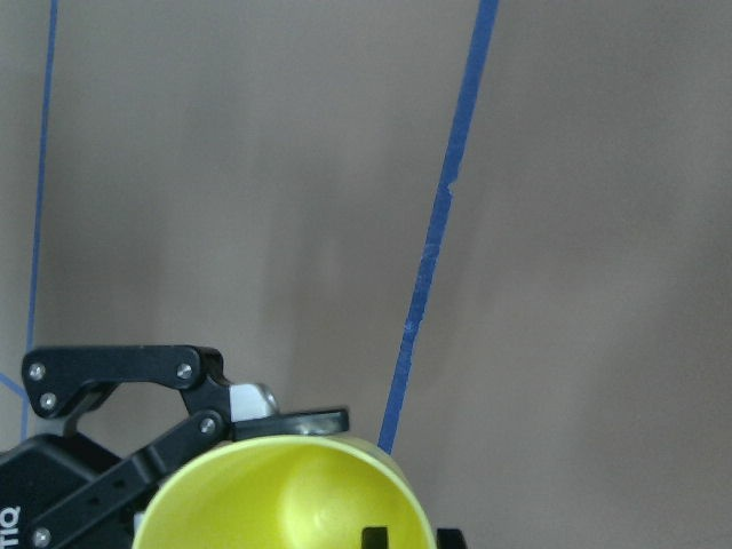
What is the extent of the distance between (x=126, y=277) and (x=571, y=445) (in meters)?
0.357

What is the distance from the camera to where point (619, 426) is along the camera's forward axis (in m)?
0.249

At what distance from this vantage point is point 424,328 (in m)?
0.298

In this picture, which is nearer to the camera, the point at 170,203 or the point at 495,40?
the point at 495,40

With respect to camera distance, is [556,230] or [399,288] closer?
[556,230]

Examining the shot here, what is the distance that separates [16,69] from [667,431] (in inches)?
23.63

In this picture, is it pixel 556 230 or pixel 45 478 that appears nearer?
pixel 45 478

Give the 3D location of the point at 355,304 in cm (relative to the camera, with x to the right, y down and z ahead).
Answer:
(-0.7, 2.0, 32.1)

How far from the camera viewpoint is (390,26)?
0.964ft

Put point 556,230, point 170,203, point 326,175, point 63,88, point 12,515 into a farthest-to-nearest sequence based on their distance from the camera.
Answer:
point 63,88
point 170,203
point 326,175
point 556,230
point 12,515

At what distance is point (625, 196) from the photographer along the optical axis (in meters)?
0.240

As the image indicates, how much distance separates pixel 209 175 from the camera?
0.377m

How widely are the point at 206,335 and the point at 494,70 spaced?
26.8cm

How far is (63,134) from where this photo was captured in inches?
18.41

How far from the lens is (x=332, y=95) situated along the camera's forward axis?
0.317 metres

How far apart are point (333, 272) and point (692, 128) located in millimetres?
200

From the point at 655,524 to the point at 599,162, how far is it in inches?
6.69

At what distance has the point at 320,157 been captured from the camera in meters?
0.325

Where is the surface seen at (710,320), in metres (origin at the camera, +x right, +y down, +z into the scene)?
(0.149, 0.021, 0.227)

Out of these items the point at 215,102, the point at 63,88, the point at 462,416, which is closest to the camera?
the point at 462,416

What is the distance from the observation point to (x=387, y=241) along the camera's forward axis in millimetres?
306

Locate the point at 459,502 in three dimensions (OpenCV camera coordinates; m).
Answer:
(0.052, 0.129, 0.296)

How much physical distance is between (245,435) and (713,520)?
8.36 inches
